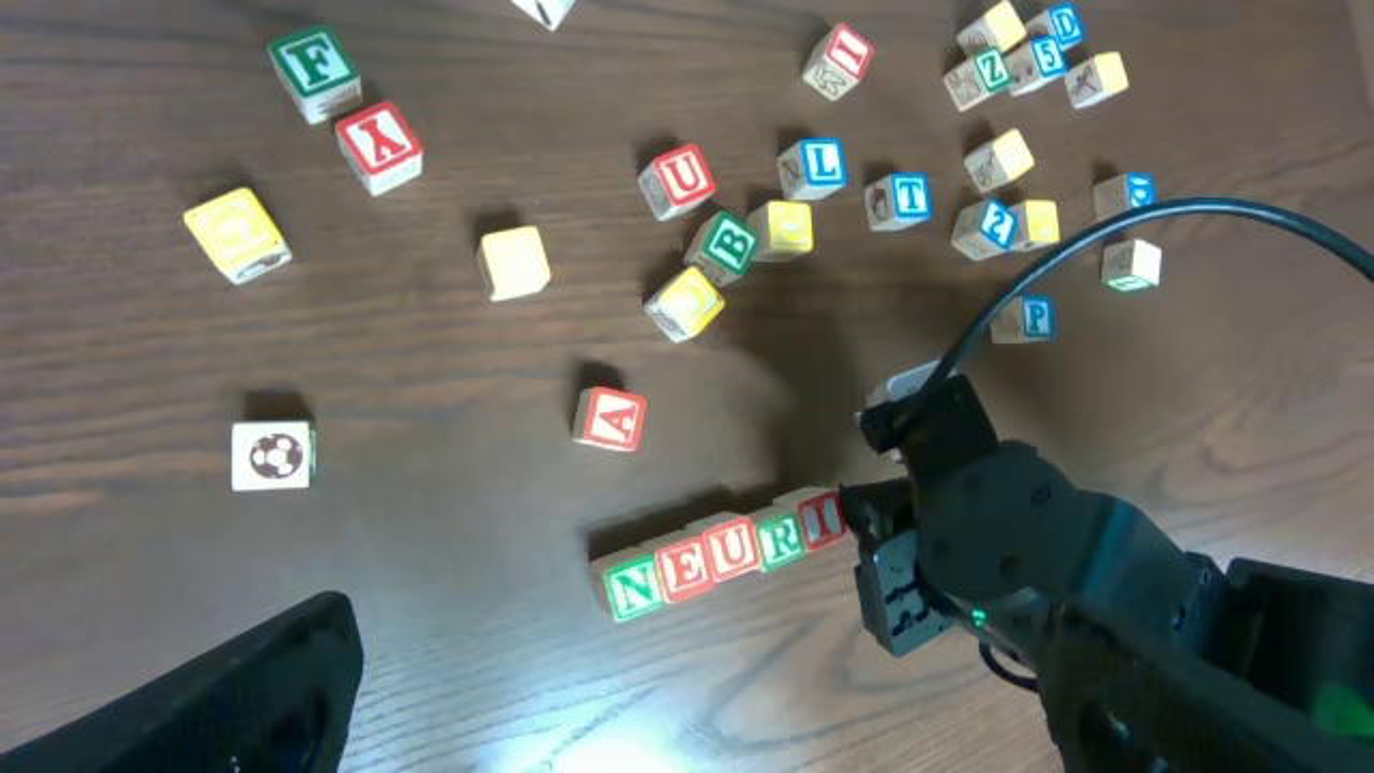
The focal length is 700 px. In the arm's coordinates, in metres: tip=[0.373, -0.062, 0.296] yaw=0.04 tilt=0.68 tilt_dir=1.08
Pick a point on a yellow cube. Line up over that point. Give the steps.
Yellow cube: pixel (512, 260)
Where the gripper would land: (471, 510)
Gap right in the picture ≈ 0.011 m
Gap up in the picture ≈ 0.131 m
Picture right, in the arm's axes = (cos(yaw), sin(yaw)) = (cos(0.04), sin(0.04)) = (0.999, 0.040)
Picture up, in the arm's axes = (-sin(yaw), cos(yaw)) = (-0.040, 0.999)
Move = gap right × picture right + gap up × picture up = 0.011 × (0.999, 0.040) + 0.131 × (-0.040, 0.999) = (0.006, 0.131) m
Goal = tip + move = (0.373, -0.062) + (0.006, 0.131) = (0.379, 0.069) m
Length of the move = √(0.006² + 0.131²) = 0.131 m
Lined up already (within 0.02 m)? 0.131 ≥ 0.02, so no
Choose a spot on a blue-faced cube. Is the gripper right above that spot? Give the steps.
Blue-faced cube: pixel (898, 196)
Where the gripper would land: (471, 510)
Gap right in the picture ≈ 0.257 m
Gap up in the picture ≈ 0.205 m
Picture right, in the arm's axes = (cos(yaw), sin(yaw)) = (cos(0.04), sin(0.04)) = (0.999, 0.040)
Picture up, in the arm's axes = (-sin(yaw), cos(yaw)) = (-0.040, 0.999)
Move = gap right × picture right + gap up × picture up = 0.257 × (0.999, 0.040) + 0.205 × (-0.040, 0.999) = (0.249, 0.215) m
Goal = tip + move = (0.373, -0.062) + (0.249, 0.215) = (0.622, 0.153) m
Length of the move = √(0.249² + 0.215²) = 0.329 m
Lined up (within 0.02 m)? 0.329 ≥ 0.02, so no
